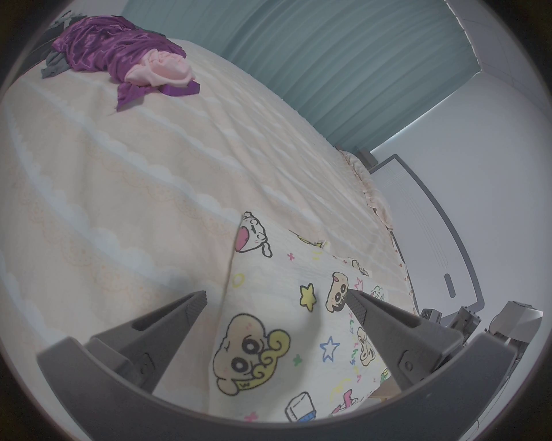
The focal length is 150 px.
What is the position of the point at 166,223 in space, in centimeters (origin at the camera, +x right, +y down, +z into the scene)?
(-8.6, 0.2, 10.2)

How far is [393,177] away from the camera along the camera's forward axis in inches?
44.19

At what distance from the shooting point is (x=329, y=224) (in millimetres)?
290

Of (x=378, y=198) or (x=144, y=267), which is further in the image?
(x=378, y=198)

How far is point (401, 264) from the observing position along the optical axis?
788 millimetres

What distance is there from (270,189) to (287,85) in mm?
1424

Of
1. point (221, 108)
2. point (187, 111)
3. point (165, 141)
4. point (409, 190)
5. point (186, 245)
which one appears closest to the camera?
point (186, 245)

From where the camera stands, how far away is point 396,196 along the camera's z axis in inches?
41.12

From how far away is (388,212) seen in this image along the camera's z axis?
919 millimetres

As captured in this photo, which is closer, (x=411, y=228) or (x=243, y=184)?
(x=243, y=184)

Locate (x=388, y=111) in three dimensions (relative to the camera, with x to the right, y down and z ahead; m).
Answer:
(1.182, -1.131, 1.086)

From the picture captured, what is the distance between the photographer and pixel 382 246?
566 millimetres

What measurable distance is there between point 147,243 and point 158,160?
0.088 m

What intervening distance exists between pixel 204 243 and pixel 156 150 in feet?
0.372

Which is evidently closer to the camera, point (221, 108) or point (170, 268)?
point (170, 268)

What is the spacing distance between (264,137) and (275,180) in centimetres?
13.4

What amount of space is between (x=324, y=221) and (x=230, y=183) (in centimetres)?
18.9

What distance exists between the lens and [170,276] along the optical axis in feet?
0.285

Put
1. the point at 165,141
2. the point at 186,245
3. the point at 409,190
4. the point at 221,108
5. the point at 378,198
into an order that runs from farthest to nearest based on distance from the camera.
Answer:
1. the point at 409,190
2. the point at 378,198
3. the point at 221,108
4. the point at 165,141
5. the point at 186,245

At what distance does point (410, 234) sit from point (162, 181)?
1336mm

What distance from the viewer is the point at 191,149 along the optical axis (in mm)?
154

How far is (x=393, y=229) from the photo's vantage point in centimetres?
97.9

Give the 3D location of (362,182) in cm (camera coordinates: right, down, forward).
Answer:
(60.9, -26.5, 92.7)
